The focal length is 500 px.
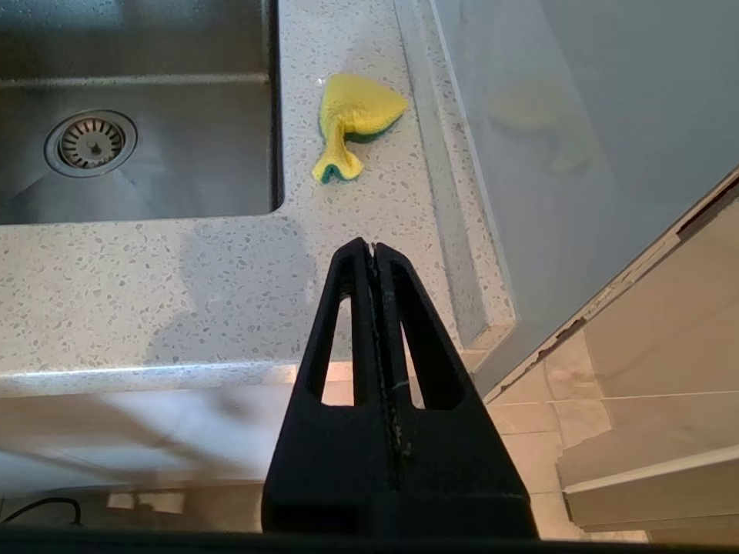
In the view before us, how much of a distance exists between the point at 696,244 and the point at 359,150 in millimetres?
234

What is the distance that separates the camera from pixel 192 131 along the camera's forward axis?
2.071 ft

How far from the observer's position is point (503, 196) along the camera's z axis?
0.901 ft

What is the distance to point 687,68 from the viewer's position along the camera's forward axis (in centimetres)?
14.8

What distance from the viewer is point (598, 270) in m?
0.195

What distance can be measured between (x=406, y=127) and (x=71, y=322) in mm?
261

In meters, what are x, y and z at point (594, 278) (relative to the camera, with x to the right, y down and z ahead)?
(0.086, 0.001, 0.199)

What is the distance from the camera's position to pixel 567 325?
22.3 cm

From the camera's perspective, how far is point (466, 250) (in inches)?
11.30

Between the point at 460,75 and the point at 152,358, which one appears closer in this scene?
the point at 152,358

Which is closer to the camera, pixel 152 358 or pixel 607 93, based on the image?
pixel 607 93

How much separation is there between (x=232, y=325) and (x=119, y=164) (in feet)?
1.393

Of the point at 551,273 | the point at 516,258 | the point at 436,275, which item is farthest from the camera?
the point at 436,275

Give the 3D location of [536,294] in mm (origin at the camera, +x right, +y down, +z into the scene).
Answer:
(79, 8, 245)

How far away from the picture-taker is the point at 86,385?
0.280 m

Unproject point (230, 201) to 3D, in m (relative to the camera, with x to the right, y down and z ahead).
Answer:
(-0.168, -0.092, 0.584)

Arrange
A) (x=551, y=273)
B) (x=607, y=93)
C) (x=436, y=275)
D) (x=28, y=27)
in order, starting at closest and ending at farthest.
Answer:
(x=607, y=93), (x=551, y=273), (x=436, y=275), (x=28, y=27)

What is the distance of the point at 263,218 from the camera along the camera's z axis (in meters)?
0.320

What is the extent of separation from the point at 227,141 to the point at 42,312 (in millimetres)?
400

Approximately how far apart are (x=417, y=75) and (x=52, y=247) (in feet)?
0.920

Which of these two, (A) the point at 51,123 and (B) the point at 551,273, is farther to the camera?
(A) the point at 51,123

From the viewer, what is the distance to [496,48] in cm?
26.7

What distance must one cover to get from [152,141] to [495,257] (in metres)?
0.515
